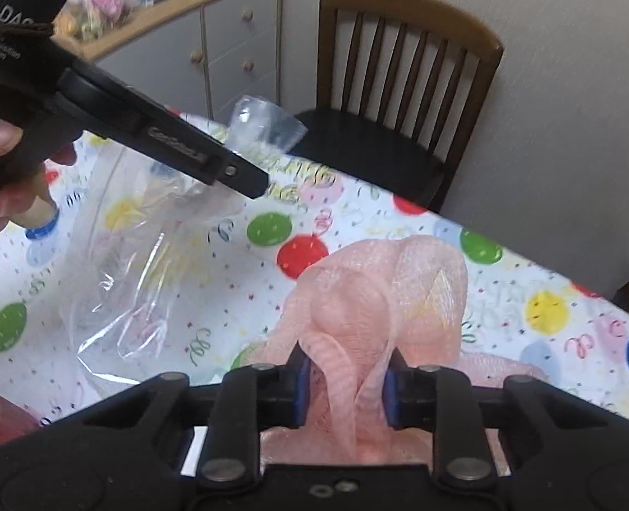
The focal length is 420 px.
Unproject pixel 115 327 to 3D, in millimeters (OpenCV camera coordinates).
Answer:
(-148, 53, 283)

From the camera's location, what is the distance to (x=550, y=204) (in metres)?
0.955

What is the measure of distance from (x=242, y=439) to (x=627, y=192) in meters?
1.087

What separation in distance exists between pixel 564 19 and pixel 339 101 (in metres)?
0.589

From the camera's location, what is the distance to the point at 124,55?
57.3 centimetres

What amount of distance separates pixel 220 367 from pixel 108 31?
60.5cm

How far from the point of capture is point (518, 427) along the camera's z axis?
7.9 centimetres

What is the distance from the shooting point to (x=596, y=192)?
0.860m

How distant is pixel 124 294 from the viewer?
300 millimetres

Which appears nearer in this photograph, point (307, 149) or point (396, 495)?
point (396, 495)

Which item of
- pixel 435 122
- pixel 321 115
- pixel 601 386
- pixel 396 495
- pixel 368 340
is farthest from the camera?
pixel 321 115

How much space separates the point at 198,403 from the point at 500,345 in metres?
0.255

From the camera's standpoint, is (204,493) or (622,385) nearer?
(204,493)

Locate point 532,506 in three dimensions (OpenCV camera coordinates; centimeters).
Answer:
(3.1, 3.7, 4.7)

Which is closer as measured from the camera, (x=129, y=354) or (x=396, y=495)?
(x=396, y=495)

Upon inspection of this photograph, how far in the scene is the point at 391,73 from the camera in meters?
0.898

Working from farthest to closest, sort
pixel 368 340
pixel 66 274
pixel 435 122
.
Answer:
pixel 435 122 > pixel 66 274 > pixel 368 340

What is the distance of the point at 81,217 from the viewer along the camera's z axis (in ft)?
1.135

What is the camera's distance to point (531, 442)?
69mm

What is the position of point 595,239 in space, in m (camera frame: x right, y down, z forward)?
(0.756, -0.042, 0.946)

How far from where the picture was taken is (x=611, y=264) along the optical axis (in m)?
0.966

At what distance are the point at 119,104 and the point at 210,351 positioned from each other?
0.602 ft

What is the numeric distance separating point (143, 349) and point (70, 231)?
0.492ft
